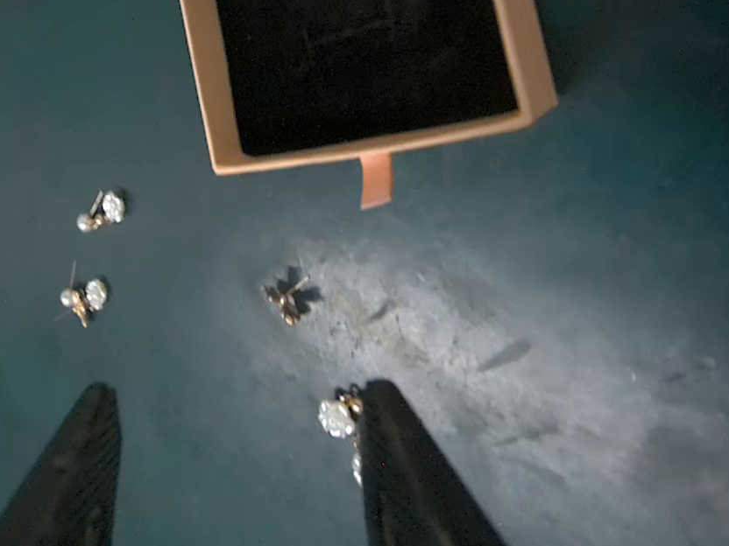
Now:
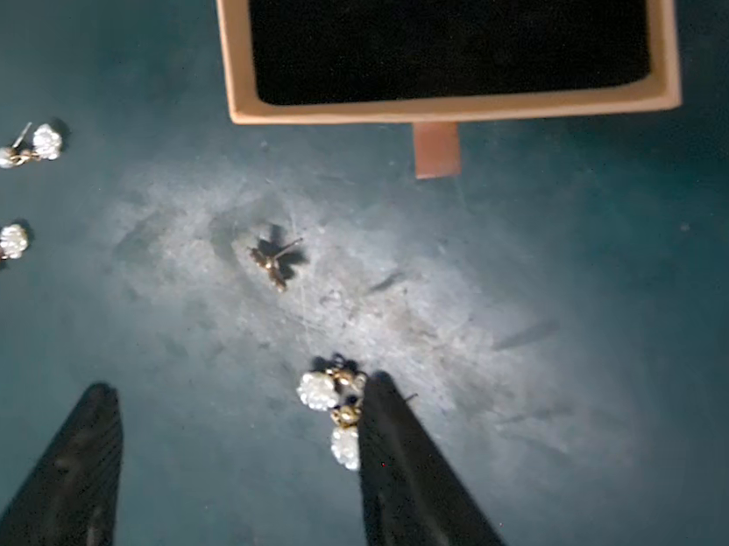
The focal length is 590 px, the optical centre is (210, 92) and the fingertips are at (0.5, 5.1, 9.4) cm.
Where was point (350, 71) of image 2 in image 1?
[306, 122]
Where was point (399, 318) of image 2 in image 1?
[396, 345]
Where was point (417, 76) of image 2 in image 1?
[356, 120]
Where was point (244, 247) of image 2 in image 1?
[264, 287]
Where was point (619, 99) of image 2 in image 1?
[498, 122]
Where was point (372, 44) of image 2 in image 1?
[320, 97]
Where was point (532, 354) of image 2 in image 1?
[513, 374]
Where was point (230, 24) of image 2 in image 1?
[207, 94]
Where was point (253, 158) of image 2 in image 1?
[263, 208]
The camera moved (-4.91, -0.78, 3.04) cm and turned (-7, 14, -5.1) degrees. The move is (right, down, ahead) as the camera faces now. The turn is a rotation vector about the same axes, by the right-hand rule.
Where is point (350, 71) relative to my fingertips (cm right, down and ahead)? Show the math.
Match in image 1: (306, 122)
Lens distortion: small
Without the rotation = (306, 122) rotated by (7, -14, 5.1) degrees = (161, 52)
Shift in x = 161 - 350 = -189 px
Pixels from centre = 161 - 210 = -49 px
Depth = (focal length * move right - pixels from centre * move ahead) / shift = (590 * (-4.91) - (-49) * 3.04) / (-189) = (-2896.9 - (-148.96)) / (-189) = -2747.94 / (-189) = 14.5 cm
Right of the camera = (x - centre x) * depth / focal length = (350 - 210) * 14.5 / 590 = 3.4 cm
Down from the camera = (y - centre y) * depth / focal length = (71 - 92) * 14.5 / 590 = -0.5 cm
From the fingertips = (right, down, depth) - fingertips = (3.4, -0.5, 14.5) - (0.5, 5.1, 9.4) = (2.9, -5.6, 5.1) cm
Would the fingertips close on that exact spot? no
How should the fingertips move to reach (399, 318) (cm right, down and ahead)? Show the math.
Match in image 1: (396, 345)
Lens distortion: small
Without the rotation = (396, 345) rotated by (7, -14, 5.1) degrees = (224, 263)
Shift in x = 224 - 399 = -175 px
Pixels from centre = 224 - 210 = 14 px
Depth = (focal length * move right - pixels from centre * move ahead) / shift = (590 * (-4.91) - 14 * 3.04) / (-175) = (-2896.9 - 42.56) / (-175) = -2939.46 / (-175) = 16.8 cm
Right of the camera ~ 5.4 cm
Down from the camera ~ 6.0 cm
From the fingertips = (right, down, depth) - fingertips = (5.4, 6.0, 16.8) - (0.5, 5.1, 9.4) = (4.9, 0.9, 7.4) cm
Would the fingertips close on that exact spot? no
